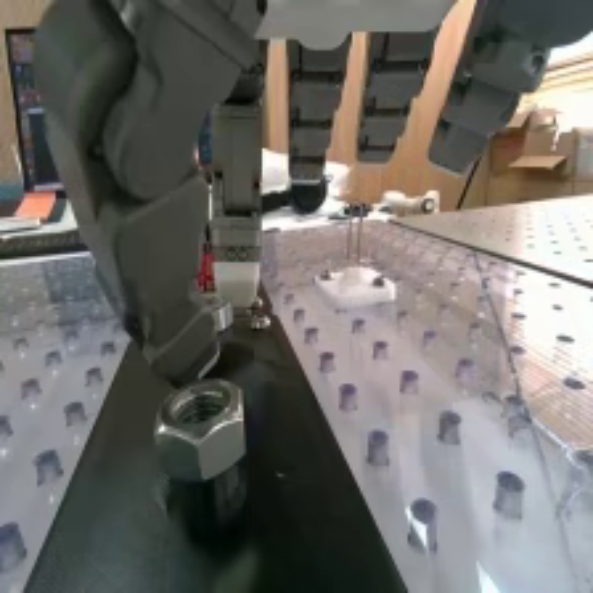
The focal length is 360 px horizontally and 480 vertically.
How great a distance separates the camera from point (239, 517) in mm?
79

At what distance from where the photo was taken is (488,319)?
0.588 feet

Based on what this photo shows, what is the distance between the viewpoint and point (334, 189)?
1.155 metres

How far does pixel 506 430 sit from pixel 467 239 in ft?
0.841

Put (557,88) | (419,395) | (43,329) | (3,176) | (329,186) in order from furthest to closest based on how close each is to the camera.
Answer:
1. (557,88)
2. (3,176)
3. (329,186)
4. (43,329)
5. (419,395)

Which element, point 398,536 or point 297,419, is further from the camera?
point 297,419

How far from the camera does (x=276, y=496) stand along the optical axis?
83 mm

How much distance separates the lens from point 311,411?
0.110 meters

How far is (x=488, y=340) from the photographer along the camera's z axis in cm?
16.0

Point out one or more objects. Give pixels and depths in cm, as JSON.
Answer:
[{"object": "black strip", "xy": [284, 496], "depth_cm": 8.3}]

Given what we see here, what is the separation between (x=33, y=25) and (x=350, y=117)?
200.7 centimetres

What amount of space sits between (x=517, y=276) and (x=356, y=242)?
0.148 m

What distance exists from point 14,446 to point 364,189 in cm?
269.7

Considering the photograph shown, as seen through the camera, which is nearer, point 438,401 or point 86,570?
point 86,570

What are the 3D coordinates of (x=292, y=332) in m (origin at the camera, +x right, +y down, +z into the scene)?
(-0.004, 0.014, 0.182)

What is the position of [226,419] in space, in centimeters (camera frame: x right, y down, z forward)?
(-1.6, 2.0, 7.7)

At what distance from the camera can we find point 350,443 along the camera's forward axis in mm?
110

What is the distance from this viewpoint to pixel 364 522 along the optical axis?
7.6cm
